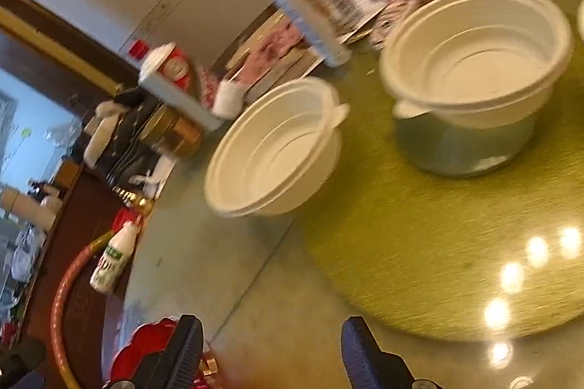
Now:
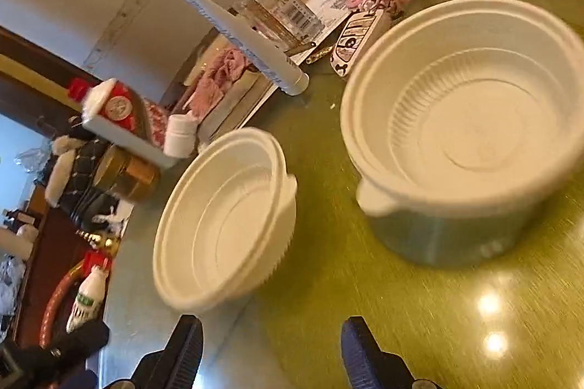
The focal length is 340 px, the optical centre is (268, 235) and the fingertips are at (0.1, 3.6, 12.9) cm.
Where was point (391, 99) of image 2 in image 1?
[420, 60]
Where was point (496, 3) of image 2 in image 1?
out of view
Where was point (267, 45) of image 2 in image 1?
[317, 22]
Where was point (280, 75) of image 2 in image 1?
[328, 46]
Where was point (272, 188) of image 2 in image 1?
[320, 124]
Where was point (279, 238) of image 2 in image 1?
[325, 160]
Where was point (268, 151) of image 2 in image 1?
[321, 94]
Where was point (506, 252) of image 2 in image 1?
[512, 162]
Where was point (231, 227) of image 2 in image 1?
[278, 162]
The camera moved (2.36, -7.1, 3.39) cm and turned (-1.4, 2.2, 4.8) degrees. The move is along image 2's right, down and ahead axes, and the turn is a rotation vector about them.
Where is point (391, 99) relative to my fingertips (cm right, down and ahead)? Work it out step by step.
Match in image 1: (420, 60)
Lens distortion: too large to triangulate
Depth: about 19.8 cm
Right of the camera: about 8.0 cm
Down from the camera: about -8.8 cm
From the fingertips = (right, down, depth) - fingertips = (8.0, -8.8, 19.8) - (0.1, 3.6, 12.9) = (7.9, -12.4, 6.9) cm
Between the fingers? no
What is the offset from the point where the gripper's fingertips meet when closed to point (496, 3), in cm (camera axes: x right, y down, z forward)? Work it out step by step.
Match in image 1: out of view, so can't triangulate
Depth: about 13.0 cm
Right of the camera: about 13.4 cm
Down from the camera: about -13.7 cm
From the fingertips = (right, down, depth) - fingertips = (13.4, -13.7, 13.0) - (0.1, 3.6, 12.9) = (13.3, -17.3, 0.1) cm
Between the fingers? no
